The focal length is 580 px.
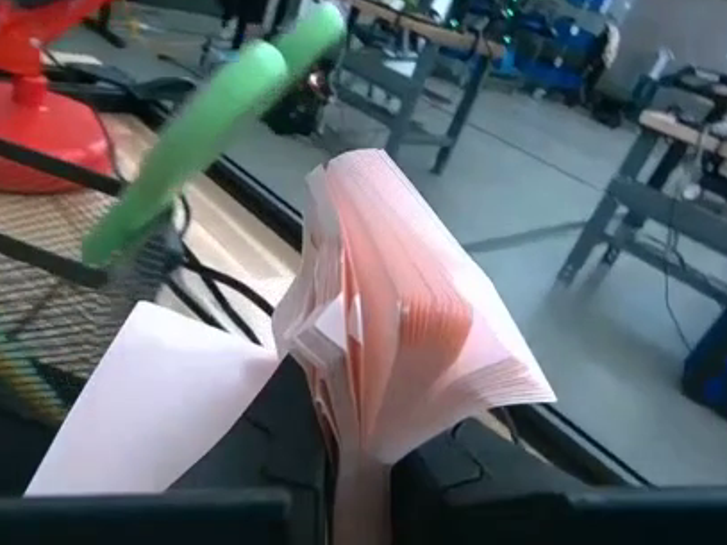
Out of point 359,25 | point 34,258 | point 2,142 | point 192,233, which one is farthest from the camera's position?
point 359,25

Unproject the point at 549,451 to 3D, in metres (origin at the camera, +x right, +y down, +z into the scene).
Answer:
(0.095, 0.092, 0.314)

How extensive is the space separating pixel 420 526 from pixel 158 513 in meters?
0.043

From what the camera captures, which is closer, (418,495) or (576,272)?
(418,495)

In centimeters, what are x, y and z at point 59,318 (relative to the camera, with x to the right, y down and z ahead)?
(-9.7, 1.5, 17.6)

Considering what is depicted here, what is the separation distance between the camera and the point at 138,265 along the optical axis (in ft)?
0.576

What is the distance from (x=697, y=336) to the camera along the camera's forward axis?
9.152 feet

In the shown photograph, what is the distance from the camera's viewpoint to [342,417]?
7.9 centimetres

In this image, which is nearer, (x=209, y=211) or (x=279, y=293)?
(x=279, y=293)

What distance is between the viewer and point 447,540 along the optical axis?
0.062 meters

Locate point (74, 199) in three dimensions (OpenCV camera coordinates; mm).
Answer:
(-192, -49, 365)

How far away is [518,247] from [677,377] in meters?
0.934

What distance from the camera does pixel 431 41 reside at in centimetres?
307.1

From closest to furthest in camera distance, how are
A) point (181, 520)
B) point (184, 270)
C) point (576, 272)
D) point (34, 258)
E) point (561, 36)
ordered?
point (181, 520) < point (34, 258) < point (184, 270) < point (576, 272) < point (561, 36)

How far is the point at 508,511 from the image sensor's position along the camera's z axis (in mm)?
51

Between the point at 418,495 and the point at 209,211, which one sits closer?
the point at 418,495

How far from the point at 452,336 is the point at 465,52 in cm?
342.4

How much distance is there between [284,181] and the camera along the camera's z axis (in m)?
2.764

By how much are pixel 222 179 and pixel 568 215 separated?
11.775ft

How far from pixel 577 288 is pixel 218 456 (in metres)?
2.965

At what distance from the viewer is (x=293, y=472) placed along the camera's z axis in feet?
0.198

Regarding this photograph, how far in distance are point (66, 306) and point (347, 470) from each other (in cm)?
13.3

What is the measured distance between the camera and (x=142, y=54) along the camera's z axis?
11.969ft
